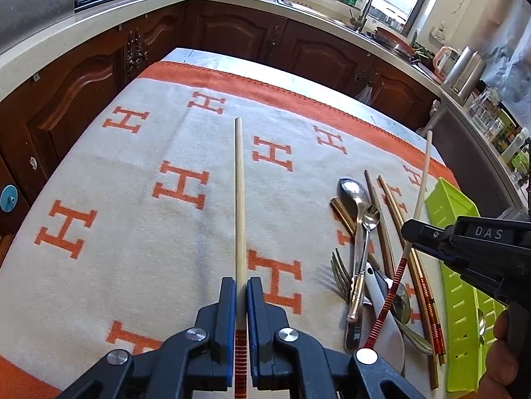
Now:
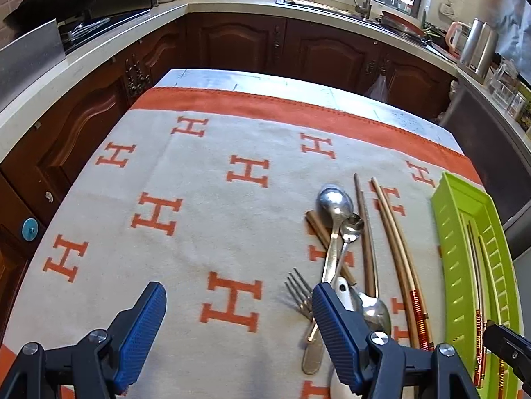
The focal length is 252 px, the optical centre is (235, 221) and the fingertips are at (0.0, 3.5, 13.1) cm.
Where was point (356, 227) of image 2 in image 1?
[375, 217]
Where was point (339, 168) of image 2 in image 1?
[352, 163]
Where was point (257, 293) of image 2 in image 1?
[297, 273]
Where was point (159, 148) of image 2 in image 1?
[176, 118]
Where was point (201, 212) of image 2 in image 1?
[231, 187]
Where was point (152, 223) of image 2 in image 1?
[177, 195]
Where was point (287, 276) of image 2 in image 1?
[327, 258]
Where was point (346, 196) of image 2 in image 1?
[362, 189]
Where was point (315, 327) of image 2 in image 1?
[355, 309]
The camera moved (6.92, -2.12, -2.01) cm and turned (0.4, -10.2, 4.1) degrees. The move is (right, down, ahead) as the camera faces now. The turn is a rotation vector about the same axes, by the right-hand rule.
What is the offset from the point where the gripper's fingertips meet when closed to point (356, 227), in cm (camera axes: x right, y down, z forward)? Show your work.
In image 1: (375, 217)
Lens distortion: too large to triangulate
Estimated depth ≈ 23.5 cm
Right of the camera ≈ 12.3 cm
Down from the camera ≈ 0.6 cm
Offset = (right, down, depth) - fingertips = (12.3, 0.6, 23.5) - (0.0, 3.5, 13.1) = (12.3, -2.9, 10.4) cm
If I closed now, would that point be between the fingertips? no
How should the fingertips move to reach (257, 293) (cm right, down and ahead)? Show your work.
In image 1: (297, 273)
Lens distortion: small
Without the rotation = (297, 273) rotated by (-0.4, 10.2, -4.1) degrees = (351, 272)
Parallax in x = 351 - 257 = 94 px
Pixels from centre = 351 - 235 = 116 px
Depth = (focal length · move right - pixels from centre · move ahead) / parallax = (252 · 6.92 - 116 · (-2.01)) / 94 = (1743.84 - (-233.16)) / 94 = 1977 / 94 = 21.0 cm
Right of the camera = (x - centre x) · depth / focal length = (257 - 235) · 21.0 / 252 = 1.8 cm
Down from the camera = (y - centre y) · depth / focal length = (293 - 221) · 21.0 / 252 = 6.0 cm
Offset = (right, down, depth) - fingertips = (1.8, 6.0, 21.0) - (0.0, 3.5, 13.1) = (1.8, 2.5, 7.9) cm
If I closed now, would that point be between the fingertips? no
